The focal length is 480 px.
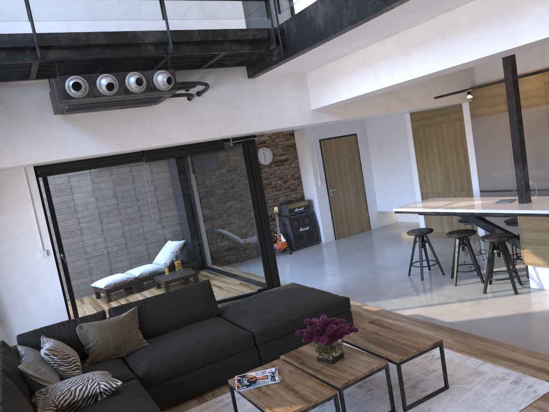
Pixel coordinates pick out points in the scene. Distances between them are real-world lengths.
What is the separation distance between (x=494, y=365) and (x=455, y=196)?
5.06 meters

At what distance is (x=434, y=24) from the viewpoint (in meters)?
4.12

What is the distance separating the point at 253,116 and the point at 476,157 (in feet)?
13.1

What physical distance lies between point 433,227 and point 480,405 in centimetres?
593

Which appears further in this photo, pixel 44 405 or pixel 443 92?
pixel 443 92

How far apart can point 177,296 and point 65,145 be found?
1.80 meters

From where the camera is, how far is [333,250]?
907cm

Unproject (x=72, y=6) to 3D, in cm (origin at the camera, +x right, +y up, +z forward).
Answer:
(-164, 168, 385)

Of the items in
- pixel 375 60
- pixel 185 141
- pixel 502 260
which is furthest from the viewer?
pixel 502 260

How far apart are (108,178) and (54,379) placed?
2.94 metres

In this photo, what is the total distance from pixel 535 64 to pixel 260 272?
187 inches

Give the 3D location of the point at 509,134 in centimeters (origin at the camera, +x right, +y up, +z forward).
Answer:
(344, 115, 698)

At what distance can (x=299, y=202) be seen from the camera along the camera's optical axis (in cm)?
974

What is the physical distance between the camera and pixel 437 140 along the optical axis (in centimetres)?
811

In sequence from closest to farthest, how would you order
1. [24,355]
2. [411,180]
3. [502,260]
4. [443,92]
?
[24,355] → [502,260] → [443,92] → [411,180]

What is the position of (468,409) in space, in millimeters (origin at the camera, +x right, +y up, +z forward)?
(1192, -1203, 2915)

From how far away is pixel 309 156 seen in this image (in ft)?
31.8

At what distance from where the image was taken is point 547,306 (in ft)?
15.6

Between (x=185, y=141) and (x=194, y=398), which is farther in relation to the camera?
(x=185, y=141)

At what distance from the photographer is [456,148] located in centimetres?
781

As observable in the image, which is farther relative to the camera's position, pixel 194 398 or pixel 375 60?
pixel 375 60

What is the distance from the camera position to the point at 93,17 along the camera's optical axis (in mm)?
3934

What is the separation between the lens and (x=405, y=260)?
7.42m
